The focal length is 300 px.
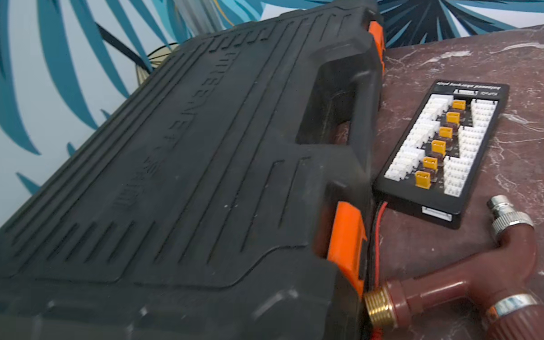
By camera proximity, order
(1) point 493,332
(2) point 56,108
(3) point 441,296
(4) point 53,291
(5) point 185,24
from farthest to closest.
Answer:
(5) point 185,24 → (2) point 56,108 → (4) point 53,291 → (3) point 441,296 → (1) point 493,332

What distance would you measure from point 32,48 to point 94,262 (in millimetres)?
222

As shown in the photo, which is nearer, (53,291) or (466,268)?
(466,268)

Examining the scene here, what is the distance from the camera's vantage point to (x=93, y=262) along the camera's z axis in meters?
0.20

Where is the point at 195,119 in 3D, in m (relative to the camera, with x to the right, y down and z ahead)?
(-0.061, -0.039, 0.279)

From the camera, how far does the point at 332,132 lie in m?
0.28

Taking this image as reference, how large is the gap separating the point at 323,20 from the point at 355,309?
0.27 m

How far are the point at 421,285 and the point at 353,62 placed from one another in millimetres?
189

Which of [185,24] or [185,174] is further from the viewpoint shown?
[185,24]

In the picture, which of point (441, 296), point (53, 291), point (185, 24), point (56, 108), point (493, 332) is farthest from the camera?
point (185, 24)

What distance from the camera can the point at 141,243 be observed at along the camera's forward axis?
7.62 inches

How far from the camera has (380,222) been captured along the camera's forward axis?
219 mm

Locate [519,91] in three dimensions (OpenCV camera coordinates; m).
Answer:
(0.232, -0.070, 0.247)

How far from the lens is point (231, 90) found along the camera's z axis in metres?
0.29

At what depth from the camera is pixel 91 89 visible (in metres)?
0.36

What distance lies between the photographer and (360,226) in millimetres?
166

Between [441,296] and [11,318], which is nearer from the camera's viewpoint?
[441,296]

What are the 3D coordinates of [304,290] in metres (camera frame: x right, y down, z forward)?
(0.015, 0.049, 0.129)

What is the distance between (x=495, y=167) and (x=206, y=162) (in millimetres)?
218

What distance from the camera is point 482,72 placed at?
285mm

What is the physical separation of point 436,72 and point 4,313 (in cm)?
39.2

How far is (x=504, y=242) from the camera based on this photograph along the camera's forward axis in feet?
0.52

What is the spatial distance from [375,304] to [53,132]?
1.070ft
